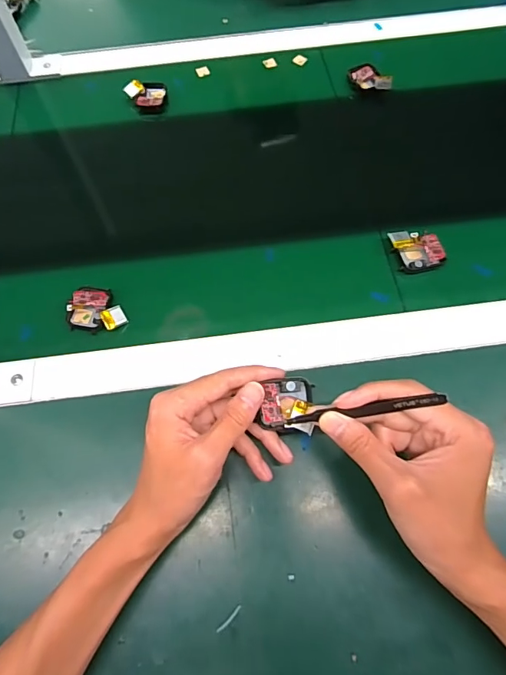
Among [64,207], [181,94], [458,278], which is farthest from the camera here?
[64,207]

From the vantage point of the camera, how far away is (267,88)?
0.54m

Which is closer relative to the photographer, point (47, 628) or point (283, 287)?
point (47, 628)

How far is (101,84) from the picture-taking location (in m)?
0.55

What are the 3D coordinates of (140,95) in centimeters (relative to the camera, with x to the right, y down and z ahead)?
(-14.3, -30.8, 51.0)

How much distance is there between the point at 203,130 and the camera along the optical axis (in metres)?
0.81

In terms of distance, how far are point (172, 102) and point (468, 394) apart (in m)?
0.48

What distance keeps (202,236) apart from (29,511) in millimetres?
660

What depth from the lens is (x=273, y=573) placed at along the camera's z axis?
342mm

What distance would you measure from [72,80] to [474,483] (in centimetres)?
63.5

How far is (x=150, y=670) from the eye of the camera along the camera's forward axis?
1.042 feet

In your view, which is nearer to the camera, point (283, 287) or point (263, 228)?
point (283, 287)

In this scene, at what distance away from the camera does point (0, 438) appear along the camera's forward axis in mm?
363

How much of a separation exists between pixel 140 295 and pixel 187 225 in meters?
0.51

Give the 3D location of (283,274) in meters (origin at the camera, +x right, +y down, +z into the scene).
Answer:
(0.029, -0.067, 0.435)

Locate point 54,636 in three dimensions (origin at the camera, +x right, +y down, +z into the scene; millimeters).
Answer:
(-122, 180, 274)

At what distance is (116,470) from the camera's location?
36.3 cm

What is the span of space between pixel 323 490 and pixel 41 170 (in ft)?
1.89

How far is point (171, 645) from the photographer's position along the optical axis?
0.32 meters

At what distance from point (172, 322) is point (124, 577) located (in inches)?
8.30

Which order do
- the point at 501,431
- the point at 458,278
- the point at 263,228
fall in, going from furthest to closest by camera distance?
the point at 263,228 > the point at 458,278 > the point at 501,431

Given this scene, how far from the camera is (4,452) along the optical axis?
360mm

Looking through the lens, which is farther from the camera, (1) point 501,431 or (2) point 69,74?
(2) point 69,74
